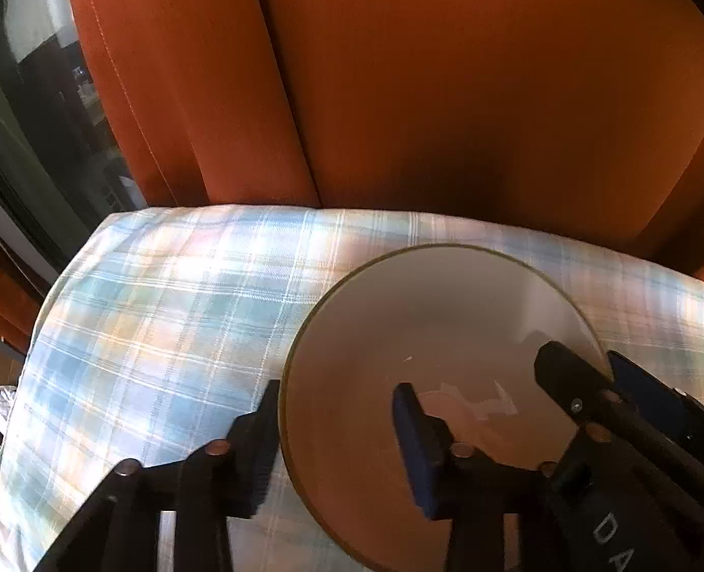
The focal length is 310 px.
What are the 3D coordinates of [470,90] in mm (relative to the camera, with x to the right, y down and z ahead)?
(69, -113, 146)

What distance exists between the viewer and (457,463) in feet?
0.22

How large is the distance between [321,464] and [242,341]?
105mm

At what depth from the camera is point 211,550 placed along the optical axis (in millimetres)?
39

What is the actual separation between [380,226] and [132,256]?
0.668 ft

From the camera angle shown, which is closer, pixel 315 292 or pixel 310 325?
pixel 310 325

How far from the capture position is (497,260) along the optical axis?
12.0cm

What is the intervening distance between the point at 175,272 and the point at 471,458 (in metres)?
0.22

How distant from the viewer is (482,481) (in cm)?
6.0

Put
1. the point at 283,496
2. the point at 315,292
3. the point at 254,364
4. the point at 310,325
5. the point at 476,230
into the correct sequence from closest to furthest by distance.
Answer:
the point at 310,325, the point at 283,496, the point at 254,364, the point at 315,292, the point at 476,230

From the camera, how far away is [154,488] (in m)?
0.06

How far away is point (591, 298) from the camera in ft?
0.61

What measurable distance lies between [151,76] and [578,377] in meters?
0.29

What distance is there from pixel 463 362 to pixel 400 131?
141 millimetres

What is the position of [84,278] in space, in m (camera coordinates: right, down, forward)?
(-0.241, -0.012, 0.207)

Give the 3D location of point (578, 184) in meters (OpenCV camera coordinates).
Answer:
(0.172, -0.080, 0.182)

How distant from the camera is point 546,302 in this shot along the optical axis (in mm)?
111

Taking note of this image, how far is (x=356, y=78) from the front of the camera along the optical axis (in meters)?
0.15

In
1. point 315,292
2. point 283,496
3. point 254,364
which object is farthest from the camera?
point 315,292

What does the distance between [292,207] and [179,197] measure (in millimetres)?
130

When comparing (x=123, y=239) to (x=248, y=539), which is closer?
(x=248, y=539)

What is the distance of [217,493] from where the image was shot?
5.8 cm
